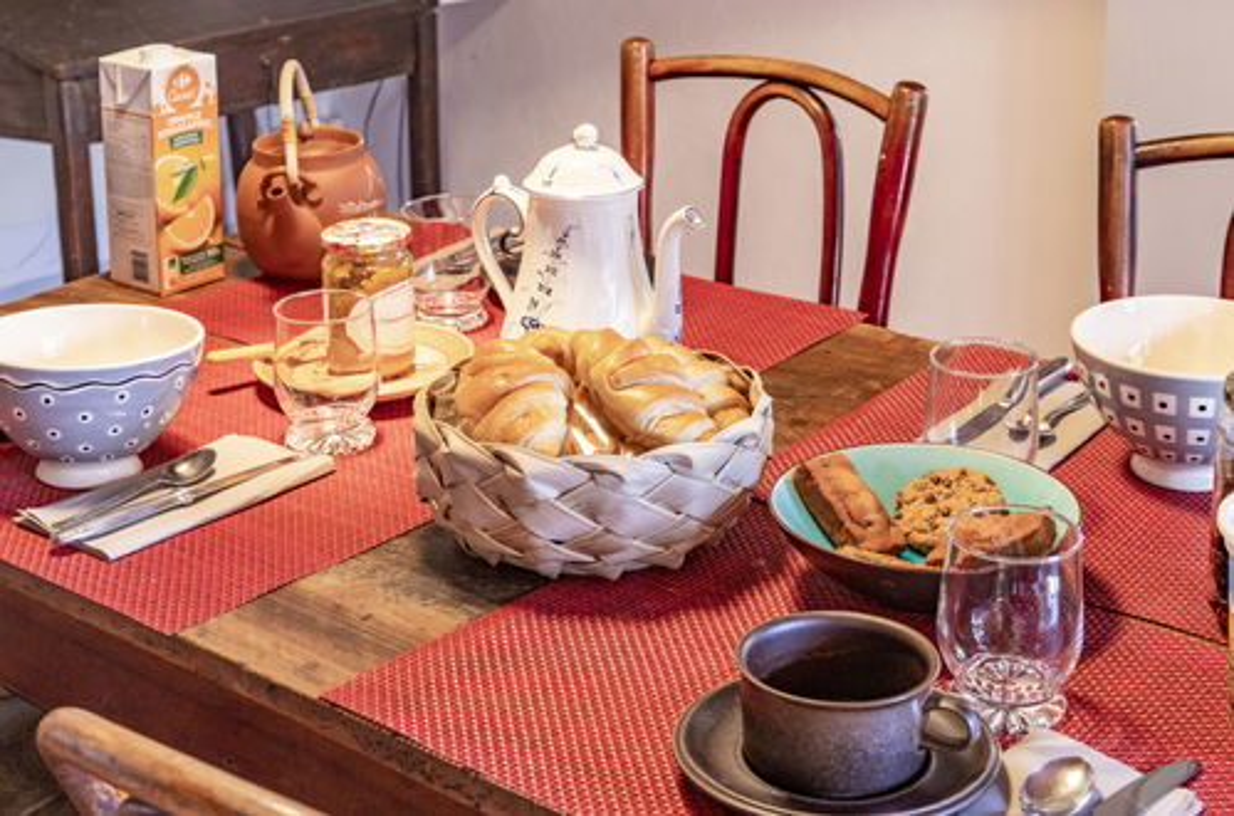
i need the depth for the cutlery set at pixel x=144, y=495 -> Approximately 1.91 meters
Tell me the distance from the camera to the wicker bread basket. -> Approximately 1.74 meters
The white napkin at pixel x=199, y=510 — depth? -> Approximately 1.89 meters
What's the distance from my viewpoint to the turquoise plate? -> Approximately 1.89 meters
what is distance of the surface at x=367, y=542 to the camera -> Approximately 1.86 meters
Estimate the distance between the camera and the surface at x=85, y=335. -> Approximately 2.07 meters
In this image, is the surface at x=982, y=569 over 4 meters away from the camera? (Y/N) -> N
